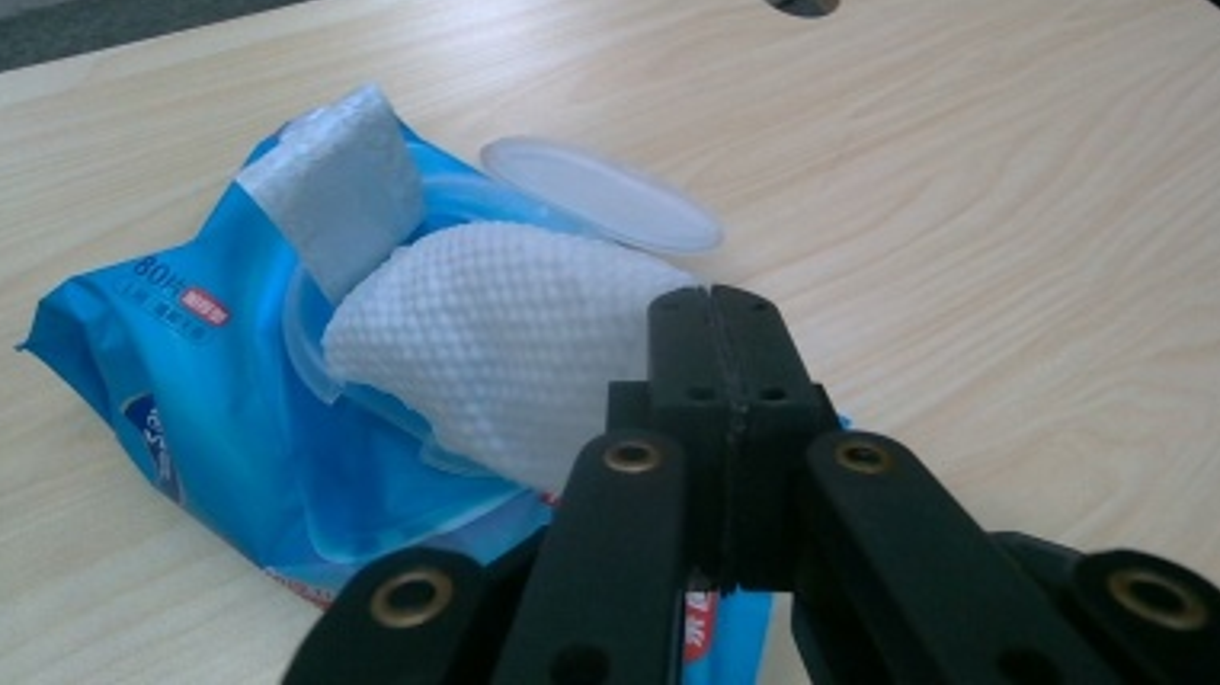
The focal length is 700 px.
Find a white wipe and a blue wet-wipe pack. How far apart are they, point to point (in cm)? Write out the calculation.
White wipe: pixel (331, 184), depth ~ 16.5 cm
Blue wet-wipe pack: pixel (321, 484), depth ~ 17.7 cm
Difference across the image ~ 7.5 cm
Depth difference = 17.7 - 16.5 = 1.2 cm
Total distance = sqrt(difference across the image**2 + depth difference**2) = sqrt(7.5**2 + 1.2**2) = 7.6 cm
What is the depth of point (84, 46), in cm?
122.1
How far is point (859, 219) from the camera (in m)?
0.304
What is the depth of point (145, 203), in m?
0.262
